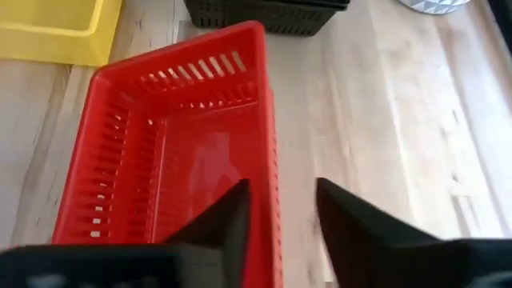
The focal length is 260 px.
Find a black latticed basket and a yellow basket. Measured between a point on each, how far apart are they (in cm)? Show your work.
Black latticed basket: at (292, 17), depth ~ 24.9 cm
Yellow basket: at (59, 31), depth ~ 18.2 cm
Gap across the image ~ 17.7 cm
Depth gap = 24.9 - 18.2 = 6.7 cm
Distance = sqrt(gap across the image**2 + depth gap**2) = sqrt(17.7**2 + 6.7**2) = 18.9 cm
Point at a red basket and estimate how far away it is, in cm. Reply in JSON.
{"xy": [177, 137], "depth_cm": 18.7}
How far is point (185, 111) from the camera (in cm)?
18.9
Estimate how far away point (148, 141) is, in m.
0.185
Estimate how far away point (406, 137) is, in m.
0.262
